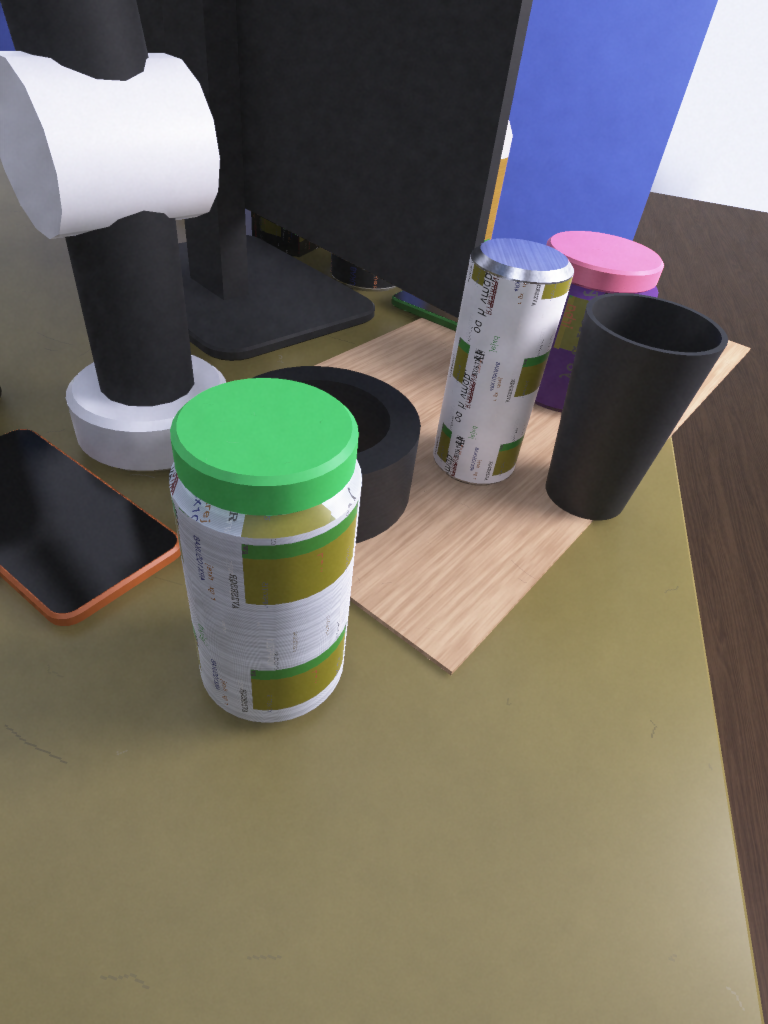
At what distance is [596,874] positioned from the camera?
8.92 inches

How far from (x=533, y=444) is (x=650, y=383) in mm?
129

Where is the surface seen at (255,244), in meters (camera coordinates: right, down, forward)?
(-0.132, -0.275, 0.636)

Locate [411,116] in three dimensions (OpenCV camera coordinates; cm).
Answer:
(1.6, -22.3, 35.0)

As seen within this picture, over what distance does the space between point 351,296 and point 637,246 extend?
0.245 metres

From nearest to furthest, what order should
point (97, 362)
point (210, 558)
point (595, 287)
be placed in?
1. point (210, 558)
2. point (97, 362)
3. point (595, 287)

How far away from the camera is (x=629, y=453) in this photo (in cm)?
33.4

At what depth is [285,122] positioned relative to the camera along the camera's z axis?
1.398 ft

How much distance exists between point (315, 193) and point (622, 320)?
0.231 meters

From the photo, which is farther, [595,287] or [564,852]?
[595,287]

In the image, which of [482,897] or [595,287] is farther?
[595,287]

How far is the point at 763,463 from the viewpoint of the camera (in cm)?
186.9

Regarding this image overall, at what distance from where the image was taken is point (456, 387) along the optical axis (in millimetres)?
350

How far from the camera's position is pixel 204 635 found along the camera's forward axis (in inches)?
8.92

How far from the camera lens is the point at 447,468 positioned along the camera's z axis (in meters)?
0.383

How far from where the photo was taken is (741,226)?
12.712 ft

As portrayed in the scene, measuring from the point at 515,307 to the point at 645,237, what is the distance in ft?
12.362
